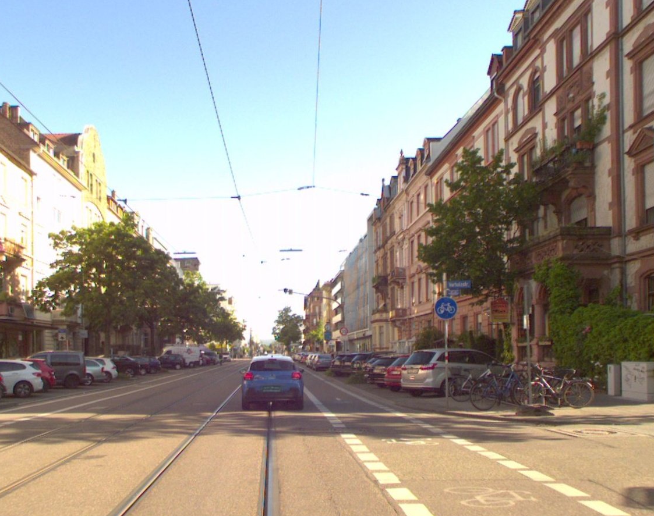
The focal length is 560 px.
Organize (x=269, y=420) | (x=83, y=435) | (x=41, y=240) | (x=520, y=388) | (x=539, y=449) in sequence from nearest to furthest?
(x=539, y=449), (x=83, y=435), (x=269, y=420), (x=520, y=388), (x=41, y=240)

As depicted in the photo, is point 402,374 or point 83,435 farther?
point 402,374

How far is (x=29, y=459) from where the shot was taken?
25.0 feet

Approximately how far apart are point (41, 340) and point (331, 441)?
1497 inches

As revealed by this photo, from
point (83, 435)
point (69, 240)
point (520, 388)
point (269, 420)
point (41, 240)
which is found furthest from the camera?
point (41, 240)

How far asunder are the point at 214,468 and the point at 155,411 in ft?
26.9

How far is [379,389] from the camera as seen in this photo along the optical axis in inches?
938

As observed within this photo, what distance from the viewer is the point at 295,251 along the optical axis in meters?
40.9

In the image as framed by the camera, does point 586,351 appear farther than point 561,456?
Yes

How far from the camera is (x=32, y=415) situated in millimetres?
13769

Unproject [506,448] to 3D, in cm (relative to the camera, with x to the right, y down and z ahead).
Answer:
(279, 299, 889)

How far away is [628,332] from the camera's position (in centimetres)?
1705

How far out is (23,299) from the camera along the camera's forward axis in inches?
1487

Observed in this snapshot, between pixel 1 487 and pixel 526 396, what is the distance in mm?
11767

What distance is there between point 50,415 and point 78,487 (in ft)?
30.1

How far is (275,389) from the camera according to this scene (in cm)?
1425

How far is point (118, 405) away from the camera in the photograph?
1648 cm

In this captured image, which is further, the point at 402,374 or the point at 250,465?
the point at 402,374

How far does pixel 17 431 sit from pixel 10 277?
29187mm

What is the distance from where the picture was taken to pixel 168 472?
690cm

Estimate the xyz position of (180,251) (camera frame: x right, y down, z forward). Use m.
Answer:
(-10.75, -0.40, 40.22)

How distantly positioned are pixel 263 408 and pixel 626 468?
31.7 feet

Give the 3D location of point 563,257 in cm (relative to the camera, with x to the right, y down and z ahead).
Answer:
(835, 15, 2170)
